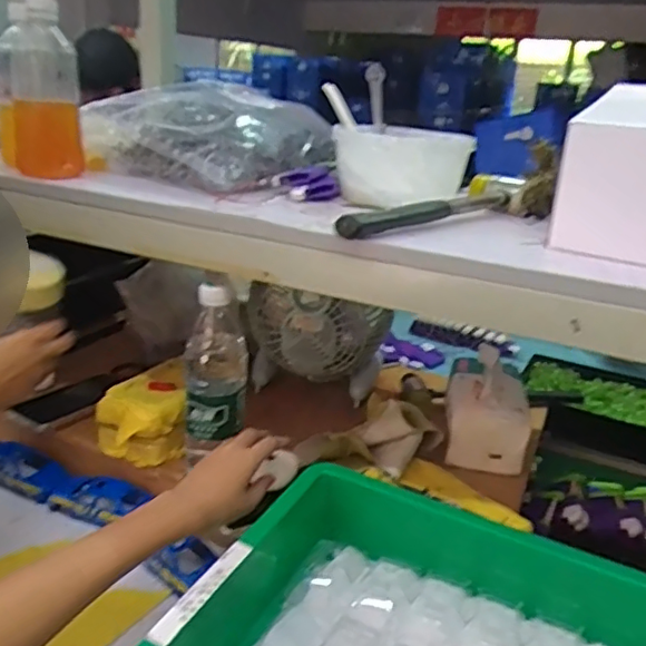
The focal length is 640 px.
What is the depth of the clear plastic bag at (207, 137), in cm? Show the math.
Edges: (81, 138), (333, 138)
True span ≈ 32.2 cm
Span in the image = 333 − 81 = 252 px
Depth = focal length × true span / span in the image = 640 × 32.2 / 252 = 81.8 cm
